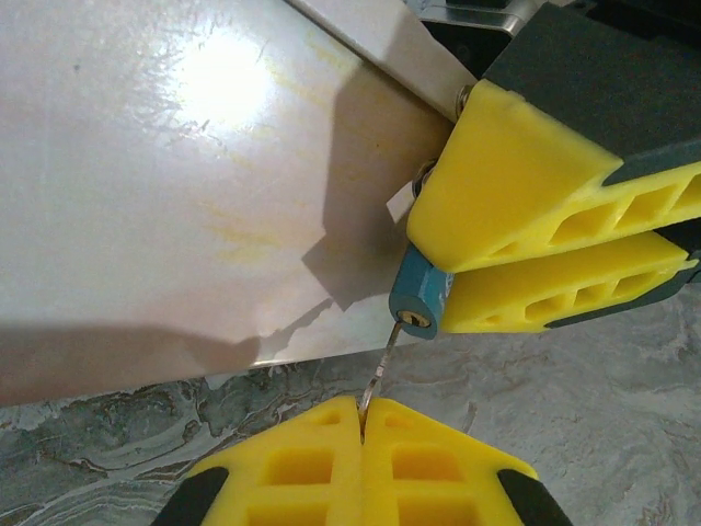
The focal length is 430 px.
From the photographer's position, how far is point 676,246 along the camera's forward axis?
0.098m

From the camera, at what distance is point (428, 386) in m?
0.264

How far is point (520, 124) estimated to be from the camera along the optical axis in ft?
0.267

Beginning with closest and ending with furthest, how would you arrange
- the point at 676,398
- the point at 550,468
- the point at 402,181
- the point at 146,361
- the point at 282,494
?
1. the point at 282,494
2. the point at 146,361
3. the point at 402,181
4. the point at 550,468
5. the point at 676,398

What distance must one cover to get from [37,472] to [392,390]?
0.169 metres

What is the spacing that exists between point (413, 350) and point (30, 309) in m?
0.237

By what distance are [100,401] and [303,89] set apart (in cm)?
17.5

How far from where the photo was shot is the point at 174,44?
0.207 feet

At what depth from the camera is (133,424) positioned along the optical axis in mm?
185

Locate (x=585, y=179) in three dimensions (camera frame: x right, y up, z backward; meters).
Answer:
(0.039, 0.014, -0.073)

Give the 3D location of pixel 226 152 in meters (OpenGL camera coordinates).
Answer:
(-0.023, 0.020, -0.076)

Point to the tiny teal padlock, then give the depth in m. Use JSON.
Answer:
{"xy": [420, 294], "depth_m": 0.090}

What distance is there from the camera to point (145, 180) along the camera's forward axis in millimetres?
69

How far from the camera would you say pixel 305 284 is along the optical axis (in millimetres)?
105

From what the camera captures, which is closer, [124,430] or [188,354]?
[188,354]

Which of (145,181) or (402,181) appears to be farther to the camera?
(402,181)

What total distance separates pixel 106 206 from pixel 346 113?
0.048 meters

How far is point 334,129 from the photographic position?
8.9 cm

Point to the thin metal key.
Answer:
[380,373]
